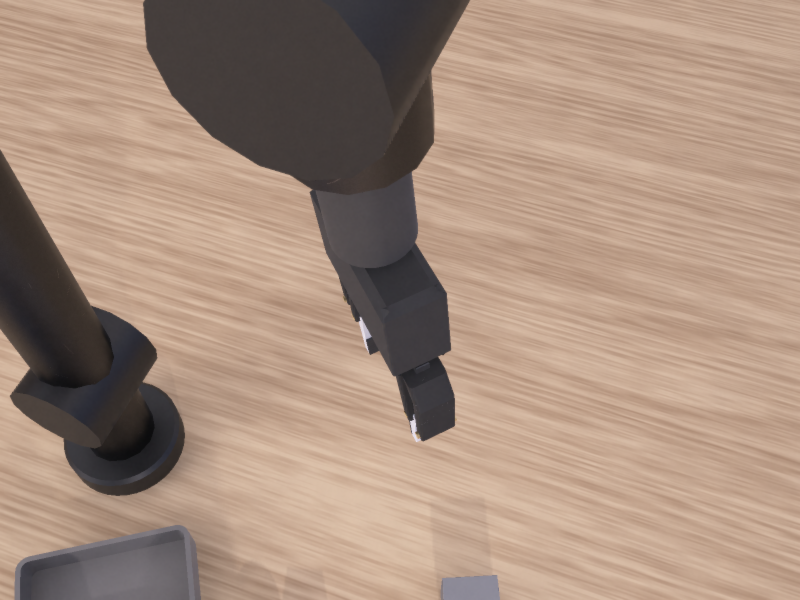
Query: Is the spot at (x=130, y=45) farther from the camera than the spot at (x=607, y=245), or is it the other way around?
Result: The spot at (x=130, y=45)
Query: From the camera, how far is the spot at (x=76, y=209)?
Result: 110.6 centimeters
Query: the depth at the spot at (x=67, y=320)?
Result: 68.7 centimeters
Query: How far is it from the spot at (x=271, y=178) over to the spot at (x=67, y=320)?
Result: 48.9 centimeters
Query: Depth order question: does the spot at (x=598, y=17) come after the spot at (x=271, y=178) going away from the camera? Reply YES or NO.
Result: YES
